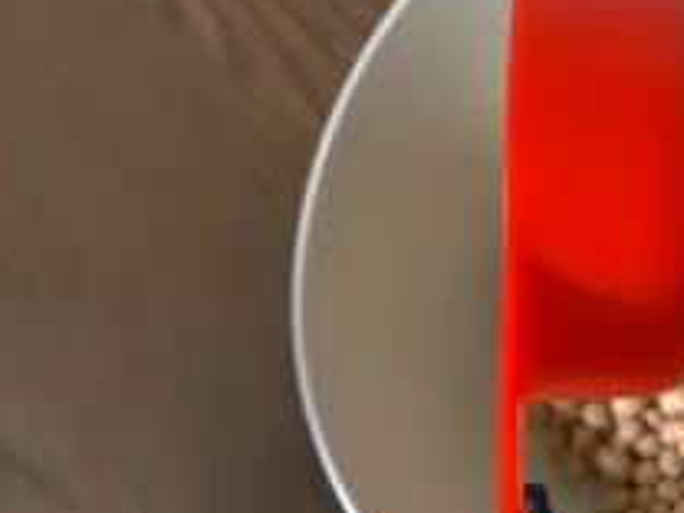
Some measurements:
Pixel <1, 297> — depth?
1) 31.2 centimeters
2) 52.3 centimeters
2

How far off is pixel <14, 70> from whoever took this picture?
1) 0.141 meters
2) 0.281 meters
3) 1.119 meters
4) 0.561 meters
4

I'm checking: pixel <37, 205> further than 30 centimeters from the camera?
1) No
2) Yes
2

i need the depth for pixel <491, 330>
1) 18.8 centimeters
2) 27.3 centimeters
2

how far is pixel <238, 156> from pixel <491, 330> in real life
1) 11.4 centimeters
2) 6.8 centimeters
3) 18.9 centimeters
3

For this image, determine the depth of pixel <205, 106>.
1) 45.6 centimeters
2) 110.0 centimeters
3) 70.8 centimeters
1

